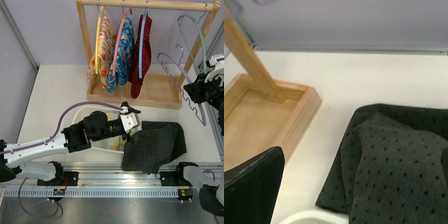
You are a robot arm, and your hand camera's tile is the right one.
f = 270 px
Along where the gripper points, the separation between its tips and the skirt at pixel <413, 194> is 6.1 cm.
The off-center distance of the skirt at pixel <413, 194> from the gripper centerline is 5.5 cm to the right.
